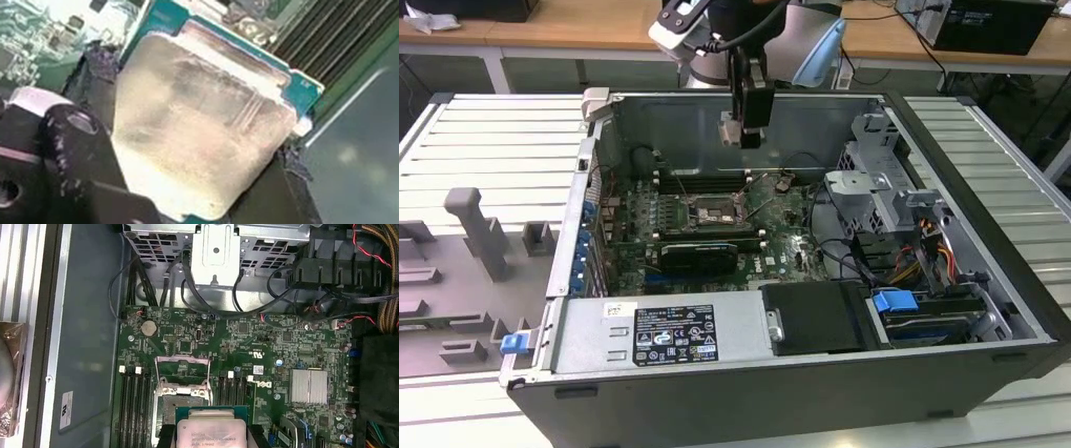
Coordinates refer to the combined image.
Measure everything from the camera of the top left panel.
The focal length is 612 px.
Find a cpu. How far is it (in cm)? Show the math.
Pixel: (203, 126)
Edge pixels: (117, 77), (267, 164)
Size in the image = sqrt((267 - 117)^2 + (164 - 77)^2) = 173 px
Physical size: about 4.2 cm
Depth = focal length * physical size / size in the image = 612 * 4.2 / 173 = 14.9 cm
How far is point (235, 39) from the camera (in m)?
0.138
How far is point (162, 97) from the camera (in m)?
0.138
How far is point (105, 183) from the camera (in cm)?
9.8
